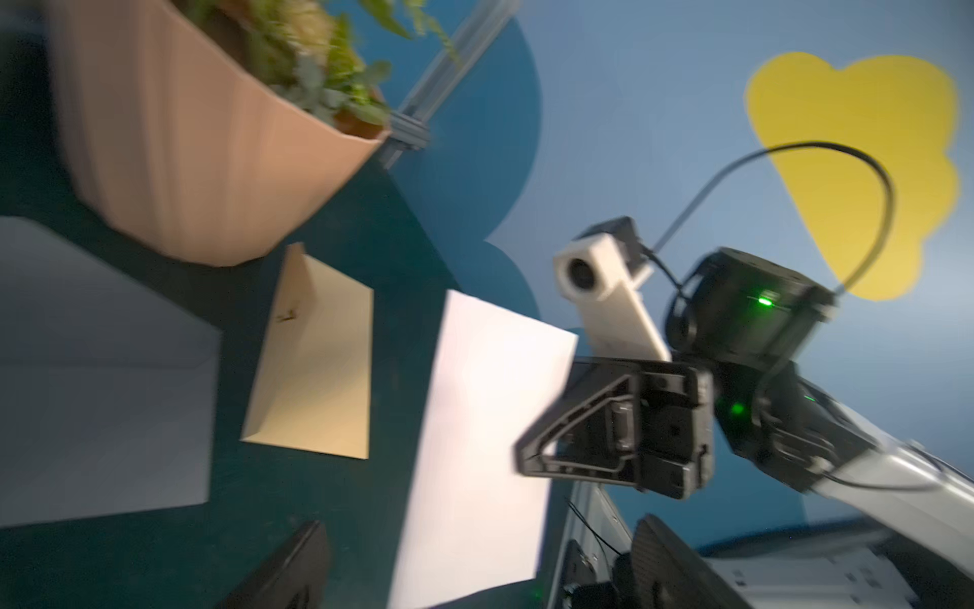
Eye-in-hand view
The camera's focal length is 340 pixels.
### If the fingertips moved straight toward the flower pot at (204, 168) and could travel 200 millimetres, would they reach it?
no

### Tell me: does a rightward step of the gripper take it away from the paper at (312, 381)?
yes

### The paper at (312, 381) doesn't move. Which direction in the frame, up or down, does the flower pot at (204, 168) have to travel to reach it?
down

